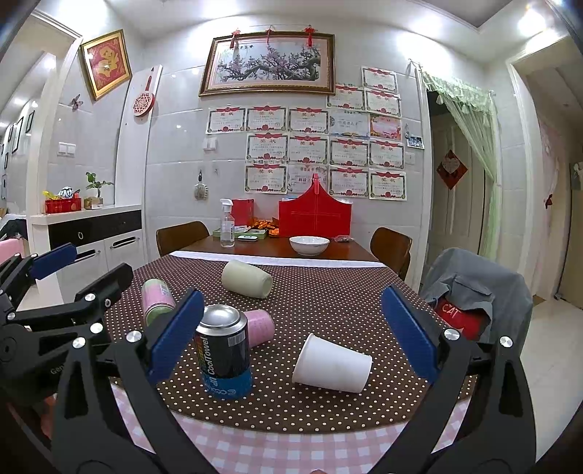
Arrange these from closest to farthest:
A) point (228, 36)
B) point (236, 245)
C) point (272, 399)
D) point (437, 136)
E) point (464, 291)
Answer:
point (272, 399) < point (464, 291) < point (236, 245) < point (228, 36) < point (437, 136)

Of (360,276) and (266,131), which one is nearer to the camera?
(360,276)

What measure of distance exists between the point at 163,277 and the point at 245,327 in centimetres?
47.3

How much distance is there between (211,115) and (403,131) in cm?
138.6

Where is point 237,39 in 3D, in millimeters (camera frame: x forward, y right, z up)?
(1286, -437, 1472)

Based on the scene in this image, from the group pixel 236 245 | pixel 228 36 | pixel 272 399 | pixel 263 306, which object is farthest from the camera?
pixel 228 36

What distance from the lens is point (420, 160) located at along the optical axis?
4.613 feet

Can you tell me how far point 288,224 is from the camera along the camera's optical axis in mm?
1288

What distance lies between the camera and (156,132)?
1412mm

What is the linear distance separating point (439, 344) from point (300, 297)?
47.9 cm

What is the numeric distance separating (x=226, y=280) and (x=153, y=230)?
53.63 inches

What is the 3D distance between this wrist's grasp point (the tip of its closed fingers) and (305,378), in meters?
0.173

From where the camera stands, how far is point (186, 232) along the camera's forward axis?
109.8 cm

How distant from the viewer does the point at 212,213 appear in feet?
4.863

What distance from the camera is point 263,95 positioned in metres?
1.373

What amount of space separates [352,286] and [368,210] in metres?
0.977

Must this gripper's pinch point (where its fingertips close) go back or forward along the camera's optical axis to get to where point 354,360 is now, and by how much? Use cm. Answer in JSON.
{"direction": "forward", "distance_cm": 9.9}

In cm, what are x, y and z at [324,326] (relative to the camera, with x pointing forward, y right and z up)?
(40.0, 6.2, -19.4)

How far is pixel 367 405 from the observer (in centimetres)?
19.9

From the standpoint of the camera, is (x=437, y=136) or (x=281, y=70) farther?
(x=437, y=136)

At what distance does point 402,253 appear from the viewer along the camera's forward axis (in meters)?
0.939

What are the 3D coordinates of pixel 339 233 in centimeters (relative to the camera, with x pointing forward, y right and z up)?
(128.1, 27.0, -4.6)

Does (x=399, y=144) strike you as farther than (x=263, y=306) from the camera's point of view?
Yes

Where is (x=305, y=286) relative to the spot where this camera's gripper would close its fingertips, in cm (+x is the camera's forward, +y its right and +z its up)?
(46.5, 3.5, -12.9)

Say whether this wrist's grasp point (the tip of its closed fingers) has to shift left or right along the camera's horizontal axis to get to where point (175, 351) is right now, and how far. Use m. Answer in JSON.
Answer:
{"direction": "left", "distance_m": 0.051}

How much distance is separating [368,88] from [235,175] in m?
1.148

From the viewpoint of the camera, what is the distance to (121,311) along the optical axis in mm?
352
